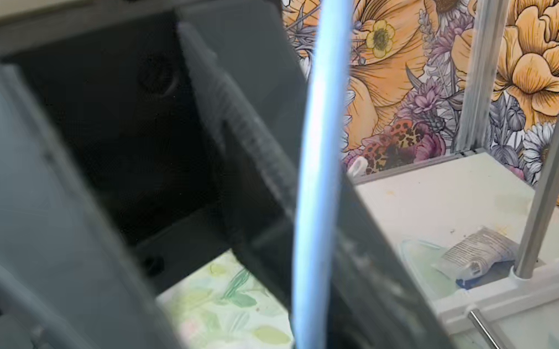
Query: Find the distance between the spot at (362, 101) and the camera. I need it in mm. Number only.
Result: 742
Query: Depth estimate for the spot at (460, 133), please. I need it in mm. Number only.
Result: 823
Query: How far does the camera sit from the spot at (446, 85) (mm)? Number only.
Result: 763
